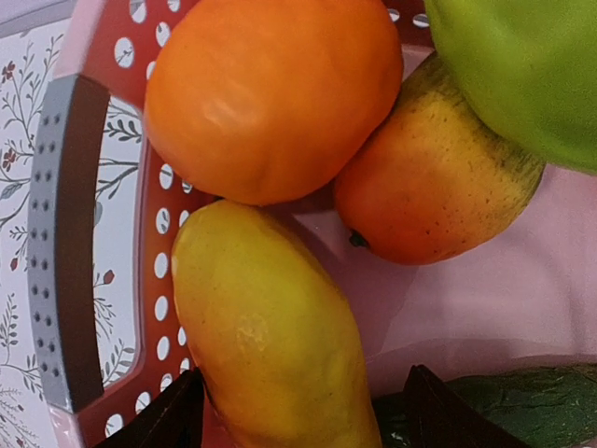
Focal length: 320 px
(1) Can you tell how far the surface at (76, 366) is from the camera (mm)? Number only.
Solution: 55
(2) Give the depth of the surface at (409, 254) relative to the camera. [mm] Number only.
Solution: 90
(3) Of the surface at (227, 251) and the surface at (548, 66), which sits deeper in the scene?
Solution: surface at (227, 251)
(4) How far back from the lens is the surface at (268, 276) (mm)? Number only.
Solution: 71
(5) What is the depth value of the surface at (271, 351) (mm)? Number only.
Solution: 68
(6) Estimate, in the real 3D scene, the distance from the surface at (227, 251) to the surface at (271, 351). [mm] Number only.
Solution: 25
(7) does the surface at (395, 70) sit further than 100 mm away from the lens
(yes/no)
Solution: no
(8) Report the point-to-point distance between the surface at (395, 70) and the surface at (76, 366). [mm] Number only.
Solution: 105
